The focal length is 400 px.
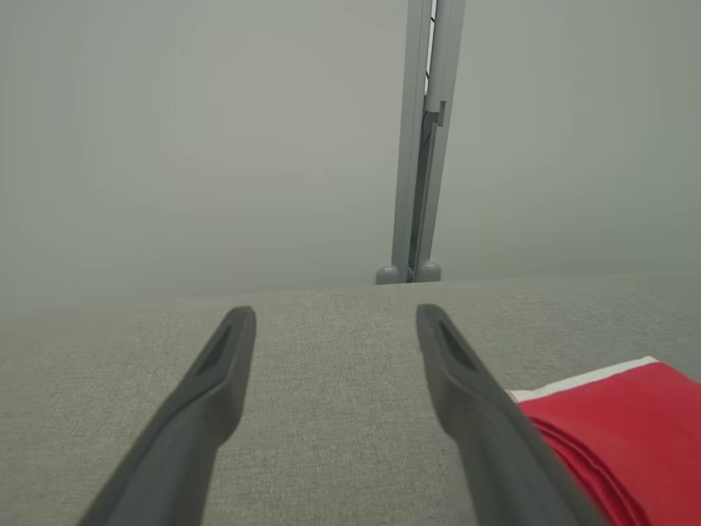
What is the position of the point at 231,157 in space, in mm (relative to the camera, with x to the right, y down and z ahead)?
(-172, -152, 579)

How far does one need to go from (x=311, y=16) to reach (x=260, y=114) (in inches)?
5.50

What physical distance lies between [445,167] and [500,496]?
612 millimetres

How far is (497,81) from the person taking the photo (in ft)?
1.88

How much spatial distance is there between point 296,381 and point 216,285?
0.45 m

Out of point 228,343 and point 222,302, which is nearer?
point 228,343

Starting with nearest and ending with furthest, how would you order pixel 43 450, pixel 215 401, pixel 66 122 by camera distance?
pixel 215 401, pixel 43 450, pixel 66 122

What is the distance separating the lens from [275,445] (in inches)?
9.03

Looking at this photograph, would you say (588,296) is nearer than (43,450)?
No

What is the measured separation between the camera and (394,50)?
533mm

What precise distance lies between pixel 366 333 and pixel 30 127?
54.6 centimetres

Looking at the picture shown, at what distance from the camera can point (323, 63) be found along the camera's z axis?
53.1 centimetres

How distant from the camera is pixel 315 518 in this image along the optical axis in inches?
7.59

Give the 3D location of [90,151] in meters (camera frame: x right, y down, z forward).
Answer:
(-0.364, -0.156, 0.554)

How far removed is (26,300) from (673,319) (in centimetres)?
87.7

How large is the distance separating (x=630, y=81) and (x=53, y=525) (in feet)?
2.56

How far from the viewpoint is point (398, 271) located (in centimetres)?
71.3

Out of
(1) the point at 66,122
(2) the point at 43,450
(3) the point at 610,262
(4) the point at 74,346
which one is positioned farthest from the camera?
(3) the point at 610,262

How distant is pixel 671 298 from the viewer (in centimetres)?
38.3

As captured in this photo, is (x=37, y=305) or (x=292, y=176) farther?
(x=37, y=305)

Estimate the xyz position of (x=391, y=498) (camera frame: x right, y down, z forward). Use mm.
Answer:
(20, 116, 202)

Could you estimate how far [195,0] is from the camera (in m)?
0.48

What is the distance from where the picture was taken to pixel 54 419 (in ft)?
0.81
